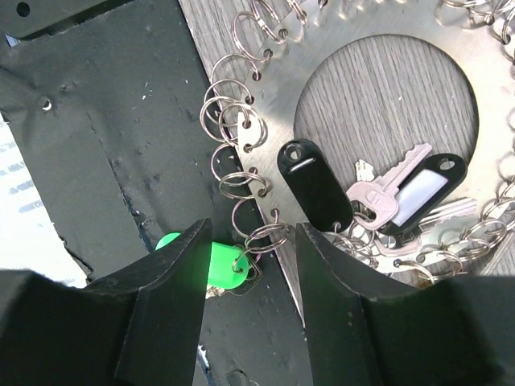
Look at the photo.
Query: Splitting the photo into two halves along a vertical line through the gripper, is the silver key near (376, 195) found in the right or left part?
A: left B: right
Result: B: right
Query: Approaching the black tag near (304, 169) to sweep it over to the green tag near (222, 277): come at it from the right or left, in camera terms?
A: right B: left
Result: A: right
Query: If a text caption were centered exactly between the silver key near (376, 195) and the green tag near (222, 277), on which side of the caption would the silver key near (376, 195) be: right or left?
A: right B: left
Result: A: right
